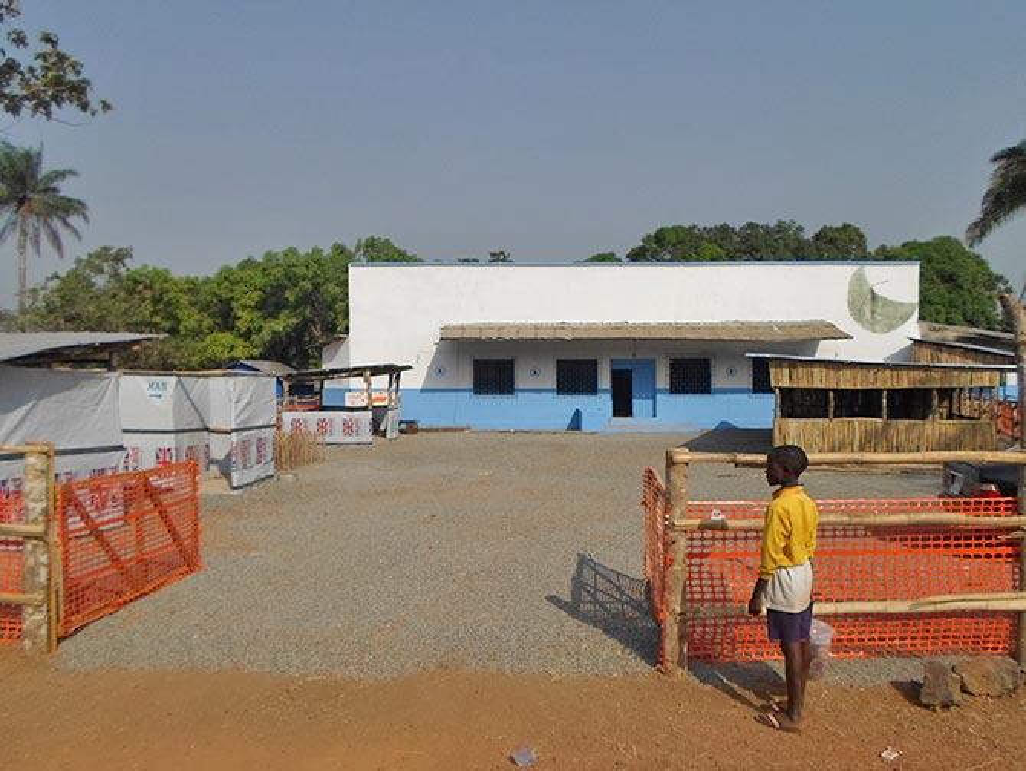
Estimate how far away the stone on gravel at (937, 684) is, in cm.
449.6
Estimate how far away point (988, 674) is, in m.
4.625
